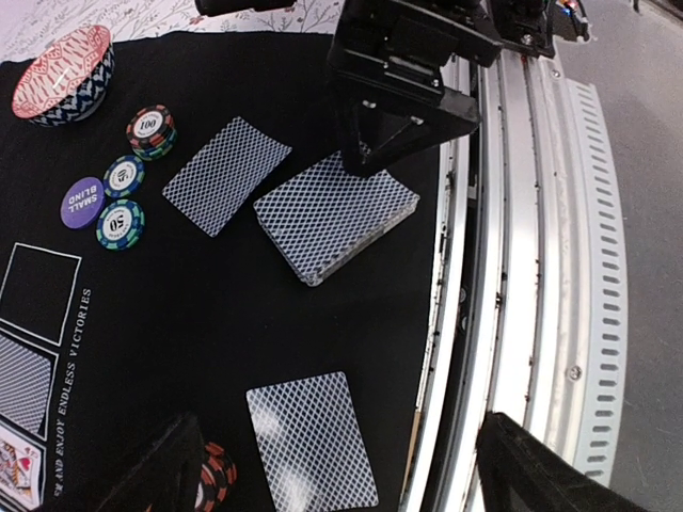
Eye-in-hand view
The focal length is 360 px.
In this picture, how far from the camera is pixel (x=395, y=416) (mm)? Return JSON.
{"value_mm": 198}
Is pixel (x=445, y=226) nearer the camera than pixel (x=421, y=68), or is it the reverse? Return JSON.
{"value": "pixel (x=421, y=68)"}
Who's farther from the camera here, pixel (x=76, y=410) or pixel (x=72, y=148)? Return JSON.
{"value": "pixel (x=72, y=148)"}
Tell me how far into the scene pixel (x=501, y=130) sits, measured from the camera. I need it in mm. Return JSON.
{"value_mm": 267}
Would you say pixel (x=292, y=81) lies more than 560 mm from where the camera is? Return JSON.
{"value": false}
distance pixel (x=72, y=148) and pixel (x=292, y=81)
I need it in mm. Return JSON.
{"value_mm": 217}
